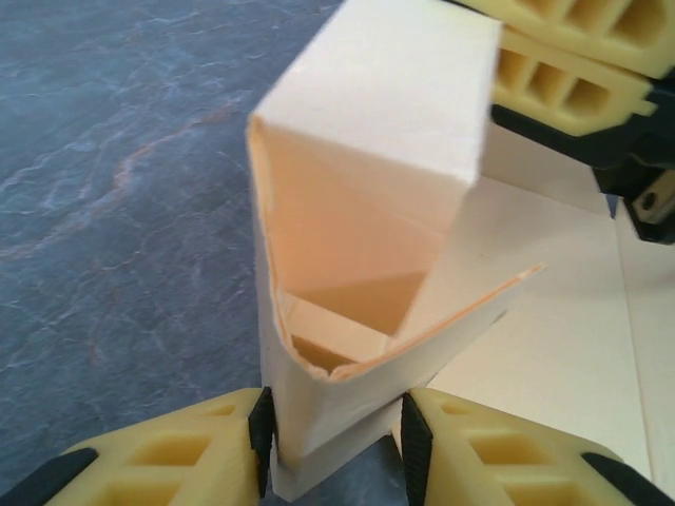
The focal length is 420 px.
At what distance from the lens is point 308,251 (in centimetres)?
8.5

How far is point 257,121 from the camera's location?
0.234 ft

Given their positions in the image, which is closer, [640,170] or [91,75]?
[640,170]

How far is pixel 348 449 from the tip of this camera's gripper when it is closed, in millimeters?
26

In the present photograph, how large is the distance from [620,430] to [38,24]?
361 millimetres

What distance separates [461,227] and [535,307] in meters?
0.050

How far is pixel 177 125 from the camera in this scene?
0.214 m

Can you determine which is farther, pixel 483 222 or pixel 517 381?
pixel 483 222

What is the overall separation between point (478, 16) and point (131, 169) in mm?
158

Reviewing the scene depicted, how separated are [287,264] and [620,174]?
12.8cm

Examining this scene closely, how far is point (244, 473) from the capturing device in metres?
0.071

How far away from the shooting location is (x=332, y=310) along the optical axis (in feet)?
0.322

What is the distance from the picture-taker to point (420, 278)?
0.082 meters

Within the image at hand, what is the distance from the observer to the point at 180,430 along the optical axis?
7.0cm

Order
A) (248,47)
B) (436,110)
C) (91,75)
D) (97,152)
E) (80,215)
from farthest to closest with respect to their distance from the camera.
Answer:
(248,47) → (91,75) → (97,152) → (80,215) → (436,110)

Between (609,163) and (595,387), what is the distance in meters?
0.095

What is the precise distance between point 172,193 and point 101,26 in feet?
0.493

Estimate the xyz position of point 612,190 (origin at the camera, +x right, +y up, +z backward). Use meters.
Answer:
(0.102, 0.023, -0.150)

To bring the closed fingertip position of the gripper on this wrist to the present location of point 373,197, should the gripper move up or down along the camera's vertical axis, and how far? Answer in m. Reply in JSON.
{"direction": "up", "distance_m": 0.045}

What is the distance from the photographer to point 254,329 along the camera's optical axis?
0.155 meters

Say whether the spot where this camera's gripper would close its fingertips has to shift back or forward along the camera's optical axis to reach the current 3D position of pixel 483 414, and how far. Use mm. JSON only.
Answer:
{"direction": "back", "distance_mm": 19}

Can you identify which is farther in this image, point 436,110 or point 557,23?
point 557,23

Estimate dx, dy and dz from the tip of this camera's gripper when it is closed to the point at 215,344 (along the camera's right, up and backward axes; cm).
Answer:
(-4.3, 0.2, -5.6)

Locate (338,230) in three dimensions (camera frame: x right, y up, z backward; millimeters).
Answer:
(1, 5, -79)

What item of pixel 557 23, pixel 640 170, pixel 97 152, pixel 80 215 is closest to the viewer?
pixel 557 23

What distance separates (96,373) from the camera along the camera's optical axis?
13.7cm

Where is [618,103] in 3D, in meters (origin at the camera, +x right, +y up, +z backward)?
(0.074, 0.039, -0.107)
